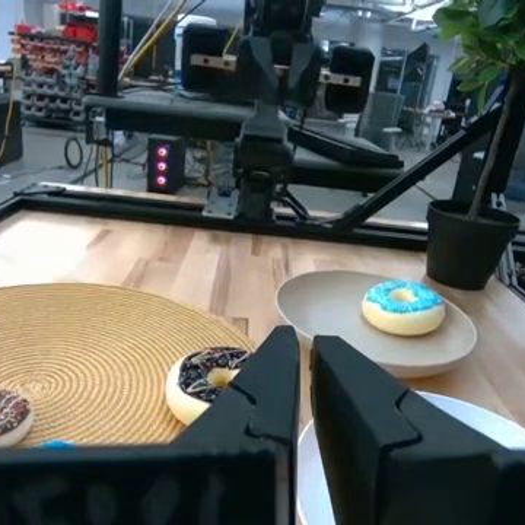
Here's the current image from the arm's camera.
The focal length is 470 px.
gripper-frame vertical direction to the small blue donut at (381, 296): down
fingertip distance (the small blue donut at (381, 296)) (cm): 42.2
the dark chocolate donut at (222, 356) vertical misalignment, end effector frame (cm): 13.7 down
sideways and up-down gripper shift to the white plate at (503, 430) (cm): 18.1 right; 19.9 down
